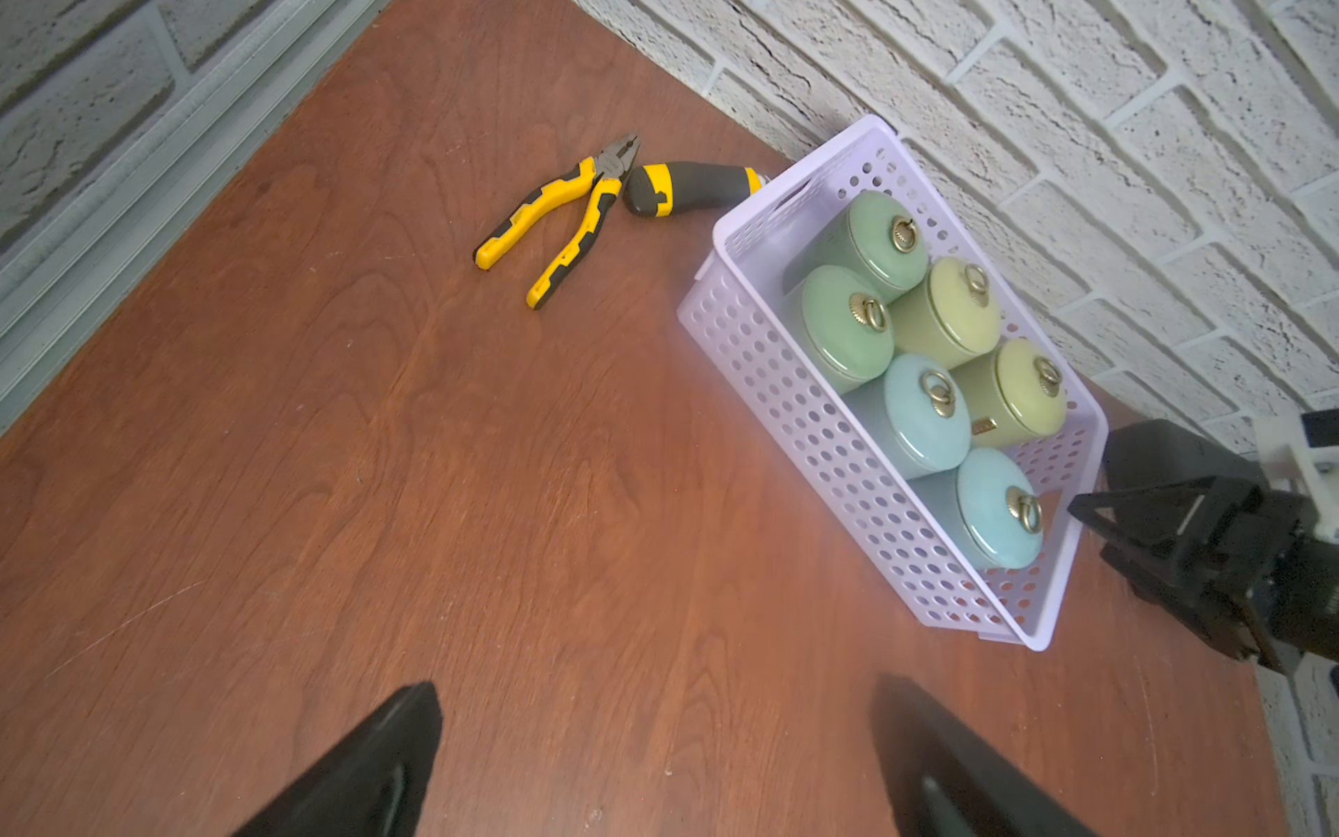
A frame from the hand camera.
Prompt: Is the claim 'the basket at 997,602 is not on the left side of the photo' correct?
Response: yes

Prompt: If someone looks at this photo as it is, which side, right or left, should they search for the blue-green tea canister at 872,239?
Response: right

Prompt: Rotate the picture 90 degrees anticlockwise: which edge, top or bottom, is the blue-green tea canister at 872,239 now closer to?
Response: top

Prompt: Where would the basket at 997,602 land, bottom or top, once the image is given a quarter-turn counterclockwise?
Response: top

